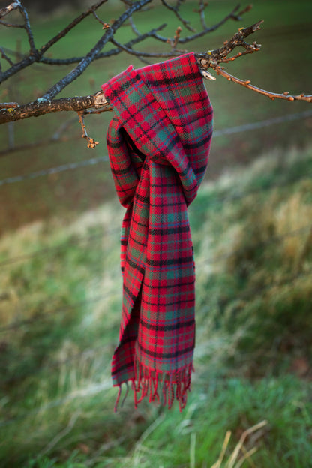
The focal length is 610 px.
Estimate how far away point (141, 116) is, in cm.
131.7
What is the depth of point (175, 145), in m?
1.360
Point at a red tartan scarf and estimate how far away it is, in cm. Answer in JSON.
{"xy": [159, 221], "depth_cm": 140.4}
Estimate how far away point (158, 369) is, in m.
1.524
